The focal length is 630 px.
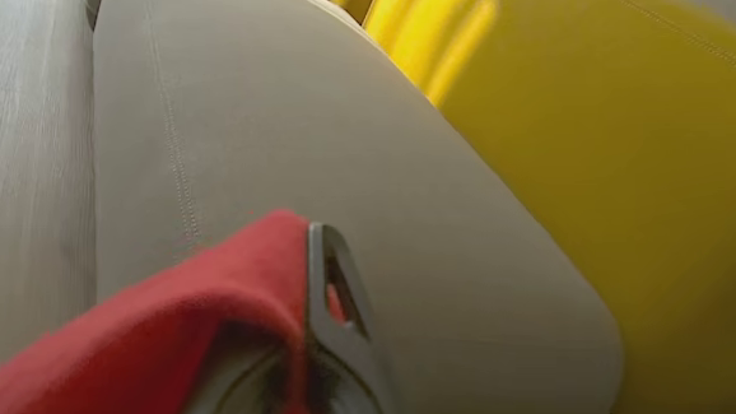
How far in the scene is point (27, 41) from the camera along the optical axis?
1.452 meters

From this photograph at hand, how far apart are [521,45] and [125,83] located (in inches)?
25.58

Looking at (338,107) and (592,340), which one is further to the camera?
(338,107)

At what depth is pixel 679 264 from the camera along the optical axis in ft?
2.598

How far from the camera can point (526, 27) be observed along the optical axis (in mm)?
1085

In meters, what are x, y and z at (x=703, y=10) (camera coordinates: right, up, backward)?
(0.470, 0.278, -0.930)

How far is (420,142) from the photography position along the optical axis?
3.050 ft

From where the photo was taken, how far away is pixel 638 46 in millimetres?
914

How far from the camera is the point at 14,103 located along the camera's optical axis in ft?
3.968

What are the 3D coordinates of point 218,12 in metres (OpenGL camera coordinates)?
(-0.254, 0.329, -1.032)

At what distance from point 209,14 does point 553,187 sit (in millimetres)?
601

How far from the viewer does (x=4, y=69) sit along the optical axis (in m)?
1.302

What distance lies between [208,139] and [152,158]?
0.072 m

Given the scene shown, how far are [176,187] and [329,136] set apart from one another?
230 mm

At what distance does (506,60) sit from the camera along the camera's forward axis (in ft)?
3.612

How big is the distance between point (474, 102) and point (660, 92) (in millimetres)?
336

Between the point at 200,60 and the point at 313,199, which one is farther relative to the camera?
the point at 200,60

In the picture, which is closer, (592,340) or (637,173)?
(592,340)

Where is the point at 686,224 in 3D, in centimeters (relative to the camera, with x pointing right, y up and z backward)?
(36.8, -1.8, -79.6)

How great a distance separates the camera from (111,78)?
101.8 cm

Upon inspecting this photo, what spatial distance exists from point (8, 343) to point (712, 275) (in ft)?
2.789
